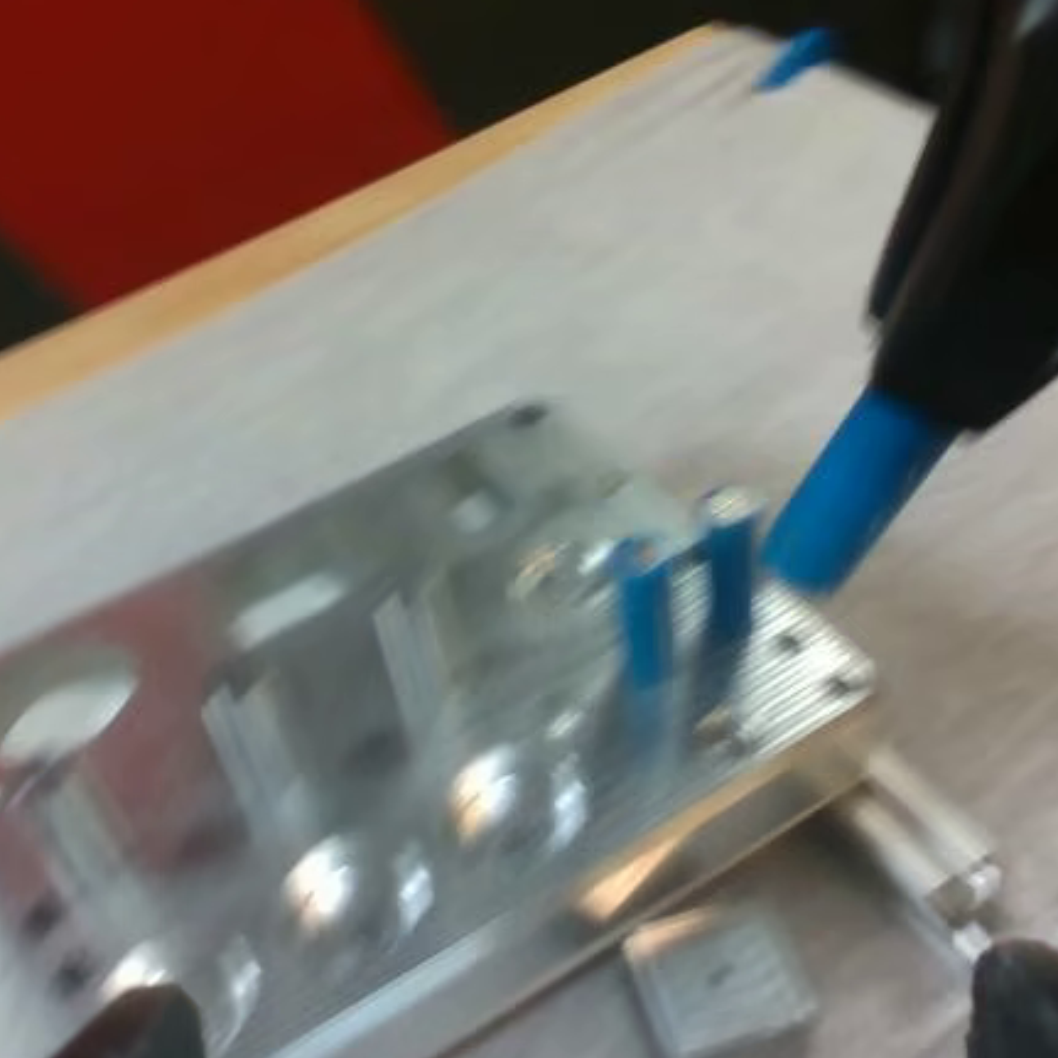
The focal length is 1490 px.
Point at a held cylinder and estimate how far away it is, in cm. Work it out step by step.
Pixel: (848, 492)
Opposite edges: (812, 466), (889, 522)
Span in the image = √((889 - 812)² + (522 - 466)²) = 95 px
Actual span ≈ 1.6 cm
Depth = focal length · actual span / span in the image = 1490 · 1.6 / 95 = 25.1 cm
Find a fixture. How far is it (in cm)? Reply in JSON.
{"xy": [369, 725], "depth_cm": 44.1}
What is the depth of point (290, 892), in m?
0.40
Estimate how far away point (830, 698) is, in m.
0.43
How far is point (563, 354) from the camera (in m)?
0.65
